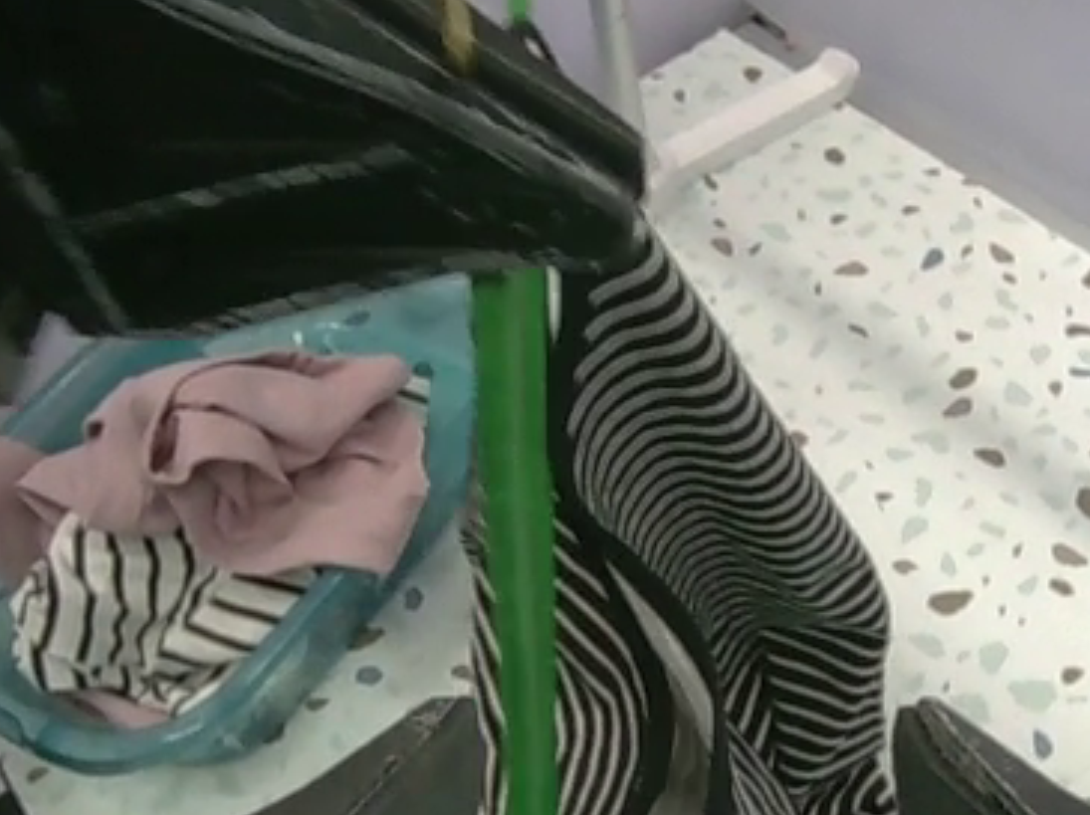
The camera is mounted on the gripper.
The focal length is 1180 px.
the mauve-pink garment at pixel column 282, row 458 range from camera: 614 mm
the mauve-pink garment at pixel column 282, row 458 breadth: 107 mm
